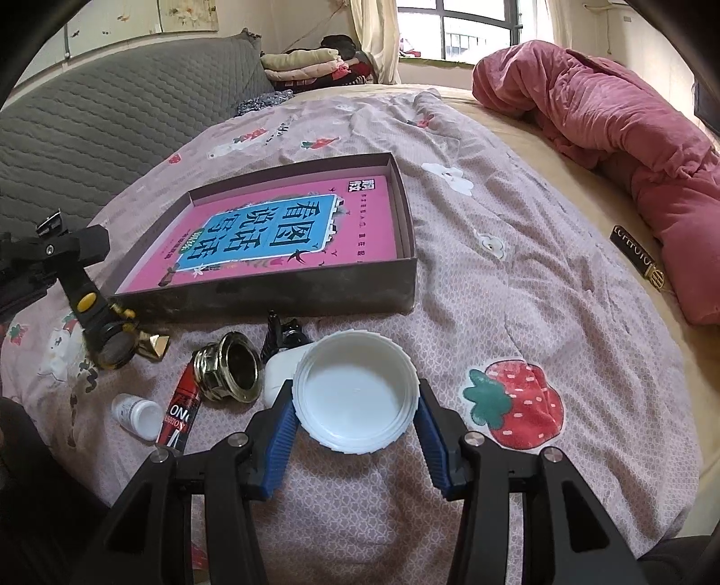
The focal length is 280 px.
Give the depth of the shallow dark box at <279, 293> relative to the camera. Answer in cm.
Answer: 17.2
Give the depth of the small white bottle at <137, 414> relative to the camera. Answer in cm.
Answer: 12.5
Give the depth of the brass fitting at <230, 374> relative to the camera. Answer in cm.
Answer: 14.3
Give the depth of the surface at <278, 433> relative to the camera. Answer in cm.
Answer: 8.3
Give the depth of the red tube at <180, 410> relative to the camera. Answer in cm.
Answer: 14.4
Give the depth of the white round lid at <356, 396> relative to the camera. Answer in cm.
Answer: 10.5
